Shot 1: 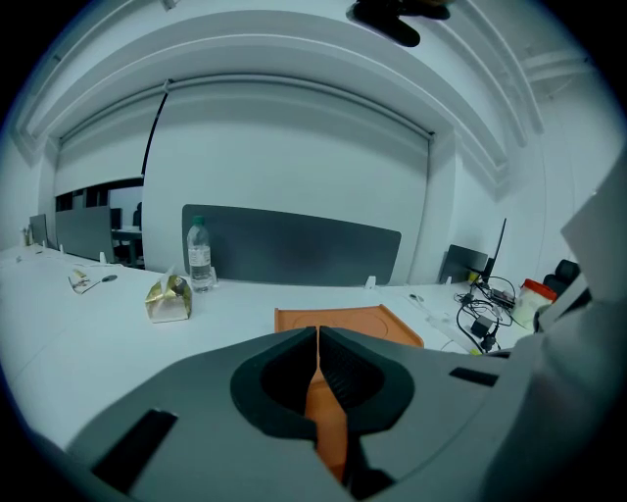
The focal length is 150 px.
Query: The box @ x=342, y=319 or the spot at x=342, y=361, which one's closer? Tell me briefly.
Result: Closer: the spot at x=342, y=361
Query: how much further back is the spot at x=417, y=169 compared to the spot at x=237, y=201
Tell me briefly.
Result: 14.7 cm more distance.
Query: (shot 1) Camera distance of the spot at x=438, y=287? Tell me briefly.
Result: It's about 69.7 cm away.
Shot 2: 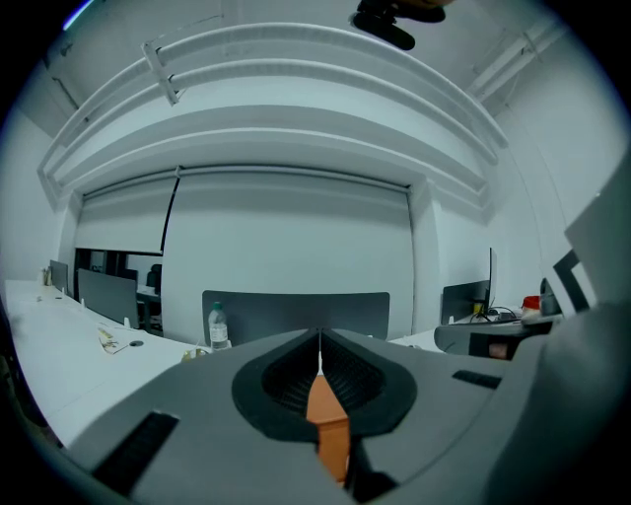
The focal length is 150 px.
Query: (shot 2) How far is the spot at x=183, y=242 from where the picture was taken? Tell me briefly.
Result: Maybe 78.2 cm.
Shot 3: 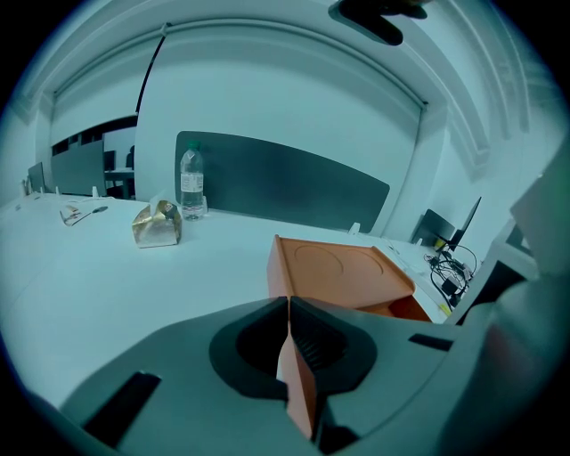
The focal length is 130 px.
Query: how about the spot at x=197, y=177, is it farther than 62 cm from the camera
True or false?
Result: False
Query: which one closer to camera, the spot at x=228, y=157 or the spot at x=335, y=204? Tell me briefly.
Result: It looks like the spot at x=228, y=157 is nearer.
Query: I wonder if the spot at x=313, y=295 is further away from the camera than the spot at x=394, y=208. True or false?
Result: False
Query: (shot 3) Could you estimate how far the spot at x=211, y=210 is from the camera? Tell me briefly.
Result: That's 44.9 cm.
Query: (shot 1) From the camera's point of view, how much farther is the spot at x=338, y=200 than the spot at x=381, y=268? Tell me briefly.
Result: 16.0 cm more distance.
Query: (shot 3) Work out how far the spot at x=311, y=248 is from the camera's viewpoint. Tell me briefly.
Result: Close to 24.6 cm.
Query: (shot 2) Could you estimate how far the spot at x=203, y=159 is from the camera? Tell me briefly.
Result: Around 78.8 cm.
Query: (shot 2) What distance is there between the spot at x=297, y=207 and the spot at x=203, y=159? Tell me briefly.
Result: 76.8 cm
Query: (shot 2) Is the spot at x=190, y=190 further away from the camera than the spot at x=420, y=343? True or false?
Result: True
